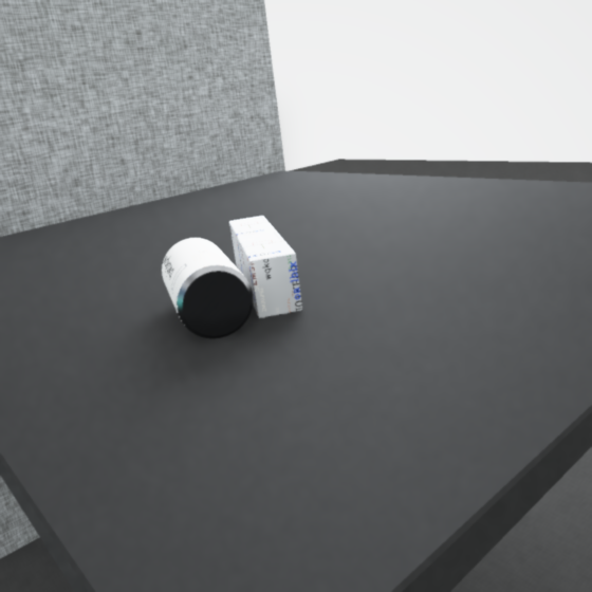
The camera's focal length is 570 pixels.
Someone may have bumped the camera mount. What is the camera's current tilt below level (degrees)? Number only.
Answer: 20
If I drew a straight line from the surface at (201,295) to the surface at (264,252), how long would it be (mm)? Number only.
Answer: 85
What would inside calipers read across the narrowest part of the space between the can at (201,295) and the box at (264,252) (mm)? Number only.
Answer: 7
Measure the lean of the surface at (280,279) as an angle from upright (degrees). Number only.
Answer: 0
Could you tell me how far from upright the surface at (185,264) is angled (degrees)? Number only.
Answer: 61
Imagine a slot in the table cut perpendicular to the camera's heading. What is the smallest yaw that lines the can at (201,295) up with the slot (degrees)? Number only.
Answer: 71
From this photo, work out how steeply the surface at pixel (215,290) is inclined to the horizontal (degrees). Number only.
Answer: 90
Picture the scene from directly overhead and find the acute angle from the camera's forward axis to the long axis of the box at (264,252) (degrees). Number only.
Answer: 10
